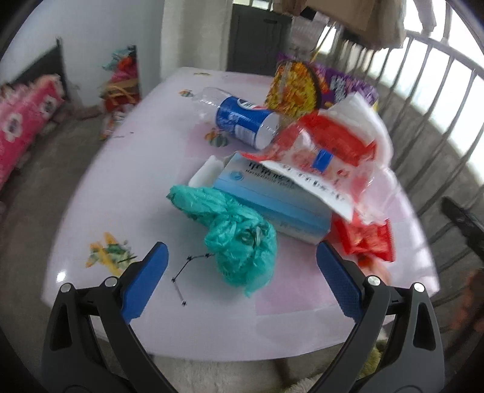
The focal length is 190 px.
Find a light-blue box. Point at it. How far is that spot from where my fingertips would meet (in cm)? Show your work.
Where the fingertips would meet: at (242, 241), depth ≈ 13.1 cm
Light-blue box: at (295, 212), depth ≈ 18.0 cm
Forward = object depth - fingertip depth = 18.0 - 13.1 = 4.9 cm
Right of the fingertips ≈ 5.3 cm
Down from the fingertips ≈ -1.6 cm
Straight-line distance = sqrt(forward^2 + right^2 + down^2) = sqrt(4.9^2 + 5.3^2 + (-1.6)^2) = 7.4 cm
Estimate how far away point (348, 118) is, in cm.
22.0
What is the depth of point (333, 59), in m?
1.23
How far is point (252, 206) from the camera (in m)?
0.19
